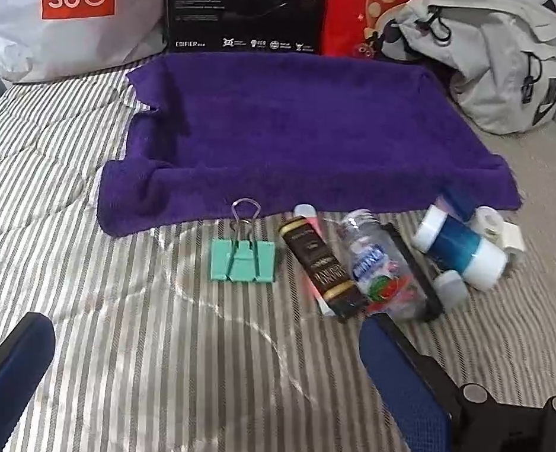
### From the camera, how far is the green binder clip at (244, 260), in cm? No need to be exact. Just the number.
24

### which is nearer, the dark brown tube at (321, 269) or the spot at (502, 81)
dark brown tube at (321, 269)

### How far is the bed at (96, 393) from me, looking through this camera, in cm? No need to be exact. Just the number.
17

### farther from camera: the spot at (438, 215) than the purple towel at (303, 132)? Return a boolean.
false

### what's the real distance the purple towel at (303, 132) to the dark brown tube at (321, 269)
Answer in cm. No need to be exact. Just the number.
17

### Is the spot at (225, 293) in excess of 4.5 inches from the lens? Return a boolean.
true

